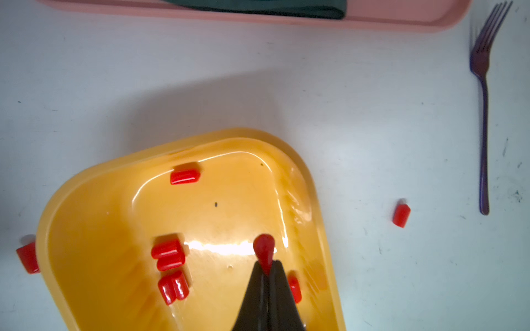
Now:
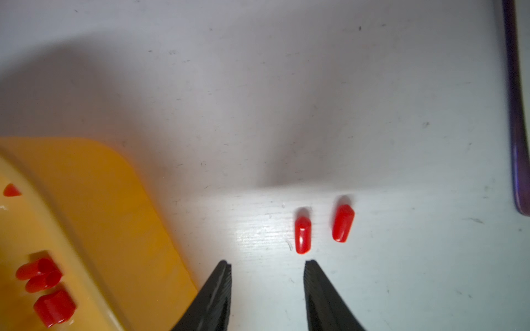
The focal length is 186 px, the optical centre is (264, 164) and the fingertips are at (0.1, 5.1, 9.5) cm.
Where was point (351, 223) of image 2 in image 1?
[408, 216]
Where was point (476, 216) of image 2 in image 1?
[462, 214]
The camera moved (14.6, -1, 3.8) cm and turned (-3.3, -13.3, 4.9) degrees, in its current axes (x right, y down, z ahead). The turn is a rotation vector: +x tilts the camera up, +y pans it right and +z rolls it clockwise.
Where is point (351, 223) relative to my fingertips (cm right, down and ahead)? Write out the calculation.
Same point in image 1: (408, 216)
Lens distortion: small
Corrected for the turn = (408, 216) rotated by (3.3, 13.3, -4.9) degrees = (496, 199)
Shift in x = 496 - 351 = 145 px
Pixels from centre = 496 - 264 = 232 px
Depth = (focal length * move right - pixels from centre * move ahead) / shift = (186 * 14.6 - 232 * 3.8) / 145 = (2715.6 - 881.6) / 145 = 1834 / 145 = 12.6 cm
Right of the camera ~ 6.0 cm
Down from the camera ~ 3.8 cm
From the fingertips = (right, down, depth) - fingertips = (6.0, 3.8, 12.6) - (0.1, 5.1, 9.5) = (5.9, -1.3, 3.1) cm
Would the fingertips close on that exact spot? no
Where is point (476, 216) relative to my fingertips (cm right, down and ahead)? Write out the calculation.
Same point in image 1: (462, 214)
Lens distortion: small
Corrected for the turn = (462, 214) rotated by (3.3, 13.3, -4.9) degrees = (588, 194)
Shift in x = 588 - 476 = 112 px
Pixels from centre = 588 - 264 = 324 px
Depth = (focal length * move right - pixels from centre * move ahead) / shift = (186 * 14.6 - 324 * 3.8) / 112 = (2715.6 - 1231.2) / 112 = 1484.4 / 112 = 13.3 cm
Right of the camera ~ 15.3 cm
Down from the camera ~ 3.5 cm
From the fingertips = (right, down, depth) - fingertips = (15.3, 3.5, 13.3) - (0.1, 5.1, 9.5) = (15.2, -1.6, 3.8) cm
Would the fingertips close on that exact spot? no
